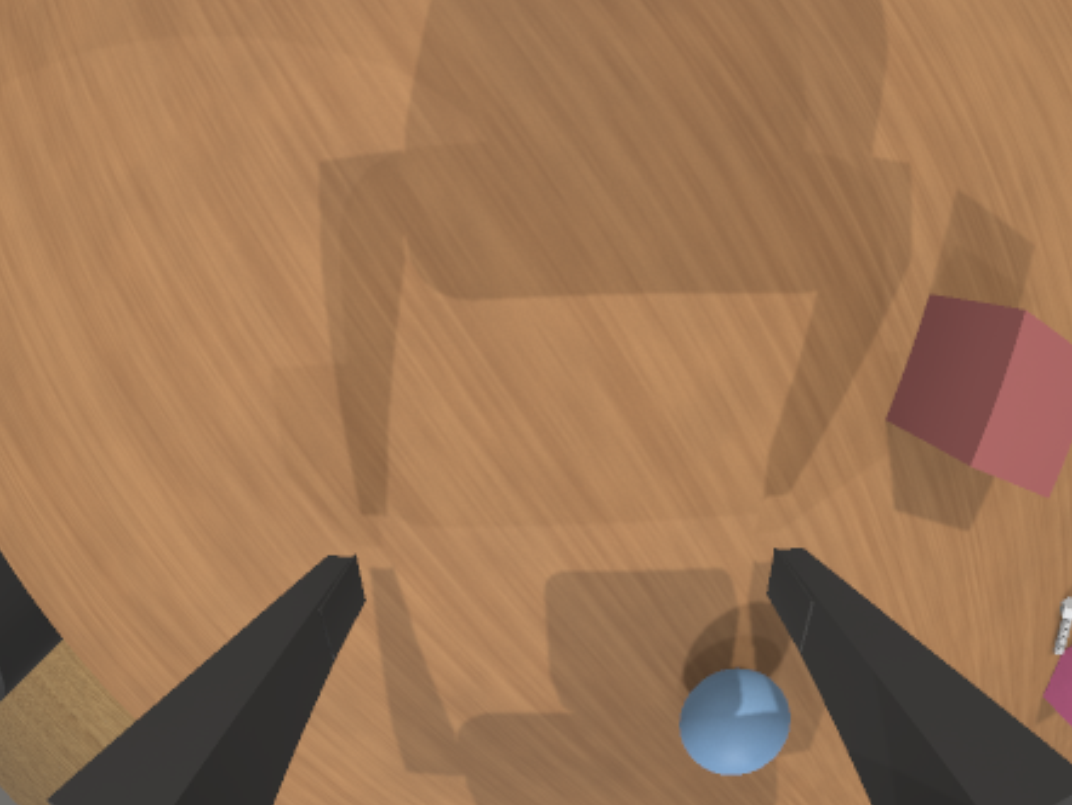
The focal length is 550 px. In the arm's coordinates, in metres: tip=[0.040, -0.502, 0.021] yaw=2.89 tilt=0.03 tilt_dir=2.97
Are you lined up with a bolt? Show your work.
Bolt: pixel (1065, 612)
Where the gripper would land: (563, 541)
Gap right in the picture ~ 0.227 m
Gap up in the picture ~ -0.063 m
Picture right, in the arm's axes = (cos(yaw), sin(yaw)) = (cos(2.89), sin(2.89)) = (-0.969, 0.249)
Picture up, in the arm's axes = (-sin(yaw), cos(yaw)) = (-0.249, -0.969)
Move = gap right * picture right + gap up * picture up = 0.227 * (-0.969, 0.249) + (-0.063) * (-0.249, -0.969) = (-0.204, 0.118) m
Goal = tip + move = (0.040, -0.502) + (-0.204, 0.118) = (-0.164, -0.384) m
Distance to move = sqrt((-0.204)**2 + 0.118**2) = 0.236 m
Lined up (within 0.02 m)? 0.236 >= 0.02, so no
